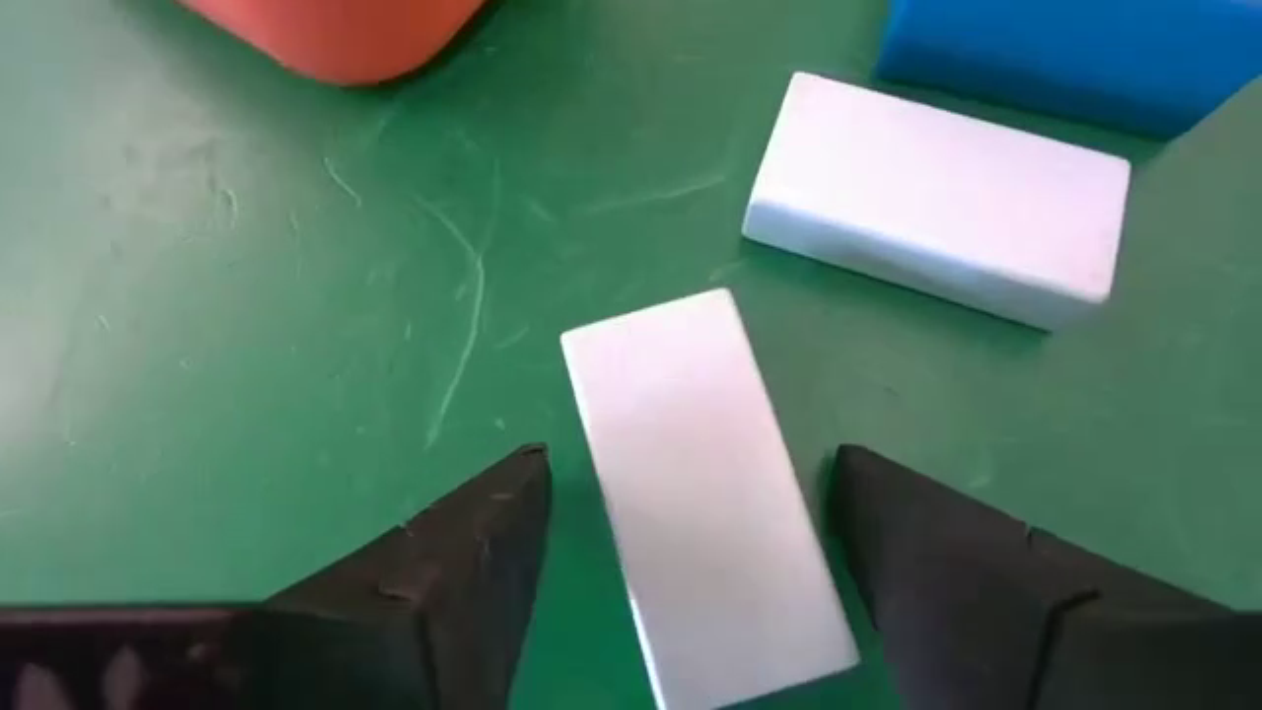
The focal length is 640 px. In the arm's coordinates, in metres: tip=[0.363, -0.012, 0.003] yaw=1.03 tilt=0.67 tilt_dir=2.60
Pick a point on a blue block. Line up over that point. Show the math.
Blue block: at (1132, 66)
Spot straight below the gripper: (695, 472)
Offset right in the picture ~ 0.073 m
Offset up in the picture ~ 0.065 m
Picture right, in the arm's axes = (cos(yaw), sin(yaw)) = (cos(1.03), sin(1.03)) = (0.515, 0.857)
Picture up, in the arm's axes = (-sin(yaw), cos(yaw)) = (-0.857, 0.515)
Move = offset right * picture right + offset up * picture up = 0.073 * (0.515, 0.857) + 0.065 * (-0.857, 0.515) = (-0.018, 0.096) m
Goal = tip + move = (0.363, -0.012) + (-0.018, 0.096) = (0.345, 0.084) m
Distance to move = sqrt((-0.018)**2 + 0.096**2) = 0.098 m
Already lined up (within 0.02 m)? 0.098 >= 0.02, so no
